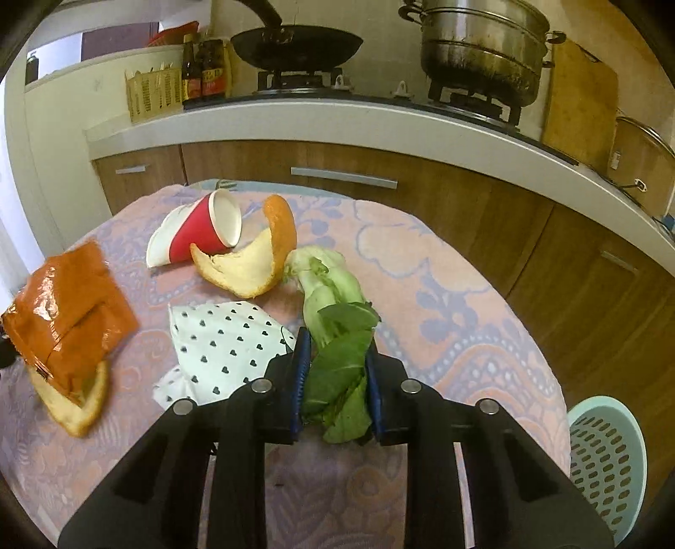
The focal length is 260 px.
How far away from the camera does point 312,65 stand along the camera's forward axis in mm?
431

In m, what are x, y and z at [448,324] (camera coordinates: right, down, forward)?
(0.078, 0.034, 0.167)

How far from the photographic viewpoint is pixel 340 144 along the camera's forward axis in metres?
0.297

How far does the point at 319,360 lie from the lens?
9.4 centimetres

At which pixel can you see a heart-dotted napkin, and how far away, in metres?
(224, 338), 0.122 metres

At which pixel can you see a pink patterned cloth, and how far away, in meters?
(443,296), 0.185 meters

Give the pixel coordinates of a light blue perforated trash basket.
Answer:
(608, 456)

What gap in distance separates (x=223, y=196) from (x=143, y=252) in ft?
0.358

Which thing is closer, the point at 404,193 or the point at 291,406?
the point at 291,406

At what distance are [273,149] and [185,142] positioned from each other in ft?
0.560

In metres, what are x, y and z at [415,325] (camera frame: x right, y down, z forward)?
(0.053, 0.034, 0.166)

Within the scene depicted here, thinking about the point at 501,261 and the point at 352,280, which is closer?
the point at 352,280

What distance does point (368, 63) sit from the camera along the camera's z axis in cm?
62.5

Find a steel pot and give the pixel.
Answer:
(481, 51)

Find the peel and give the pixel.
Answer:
[72, 409]

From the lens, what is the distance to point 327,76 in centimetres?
48.6

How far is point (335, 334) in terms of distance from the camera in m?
0.106

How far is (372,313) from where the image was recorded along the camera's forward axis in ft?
0.354

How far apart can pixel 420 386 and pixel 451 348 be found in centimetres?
9.2

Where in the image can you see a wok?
(295, 42)

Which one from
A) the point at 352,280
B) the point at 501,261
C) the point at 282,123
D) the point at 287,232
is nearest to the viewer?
the point at 352,280

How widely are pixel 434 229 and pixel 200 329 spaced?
31.6cm

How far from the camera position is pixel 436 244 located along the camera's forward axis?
0.229m
